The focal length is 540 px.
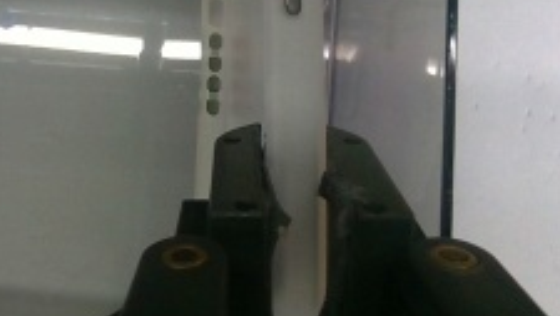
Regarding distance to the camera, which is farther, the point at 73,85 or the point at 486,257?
the point at 73,85

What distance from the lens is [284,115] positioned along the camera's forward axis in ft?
0.285

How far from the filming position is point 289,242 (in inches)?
3.47

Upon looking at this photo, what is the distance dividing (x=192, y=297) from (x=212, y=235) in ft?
0.047

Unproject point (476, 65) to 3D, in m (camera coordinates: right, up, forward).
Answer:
(0.065, 0.031, 0.185)

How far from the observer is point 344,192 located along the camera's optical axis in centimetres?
8.2

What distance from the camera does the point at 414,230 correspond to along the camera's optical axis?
0.078 m

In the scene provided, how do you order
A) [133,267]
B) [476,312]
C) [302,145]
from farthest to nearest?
[133,267], [302,145], [476,312]

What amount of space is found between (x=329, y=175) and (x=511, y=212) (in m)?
0.116

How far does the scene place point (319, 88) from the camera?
87 mm

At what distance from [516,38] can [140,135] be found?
0.425ft

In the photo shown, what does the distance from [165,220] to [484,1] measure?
0.129 meters

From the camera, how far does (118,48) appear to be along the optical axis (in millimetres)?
175

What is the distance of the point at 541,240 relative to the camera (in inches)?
7.13

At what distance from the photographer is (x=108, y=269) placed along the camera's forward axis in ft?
0.550

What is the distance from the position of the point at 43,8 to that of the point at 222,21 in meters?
0.061

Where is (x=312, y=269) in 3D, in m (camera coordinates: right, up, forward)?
(0.005, -0.018, 0.088)

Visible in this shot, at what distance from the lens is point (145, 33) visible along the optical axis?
6.94 inches

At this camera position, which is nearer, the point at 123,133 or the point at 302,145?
the point at 302,145

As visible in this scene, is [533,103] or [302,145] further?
[533,103]

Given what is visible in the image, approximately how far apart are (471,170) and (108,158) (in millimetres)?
118

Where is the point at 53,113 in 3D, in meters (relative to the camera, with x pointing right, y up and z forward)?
(-0.074, 0.015, 0.171)

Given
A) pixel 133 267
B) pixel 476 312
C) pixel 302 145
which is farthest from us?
pixel 133 267
